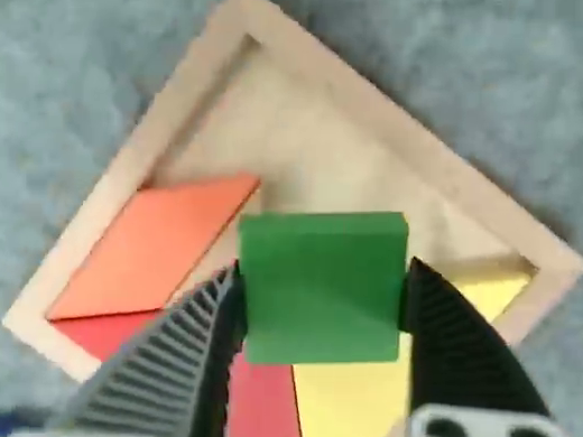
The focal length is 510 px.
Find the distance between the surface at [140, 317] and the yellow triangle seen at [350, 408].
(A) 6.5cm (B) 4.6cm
A
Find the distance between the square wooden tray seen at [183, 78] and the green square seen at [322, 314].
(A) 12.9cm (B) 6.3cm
B
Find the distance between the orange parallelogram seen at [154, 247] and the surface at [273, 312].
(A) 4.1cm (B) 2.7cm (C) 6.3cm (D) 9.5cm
A
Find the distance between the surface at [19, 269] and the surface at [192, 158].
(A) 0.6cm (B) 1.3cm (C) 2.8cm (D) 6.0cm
D
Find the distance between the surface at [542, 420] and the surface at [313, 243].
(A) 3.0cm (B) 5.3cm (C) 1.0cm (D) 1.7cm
B
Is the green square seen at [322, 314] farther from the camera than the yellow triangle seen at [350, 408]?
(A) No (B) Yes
A
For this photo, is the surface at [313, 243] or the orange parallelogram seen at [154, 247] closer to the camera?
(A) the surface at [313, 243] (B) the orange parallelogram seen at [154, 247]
A
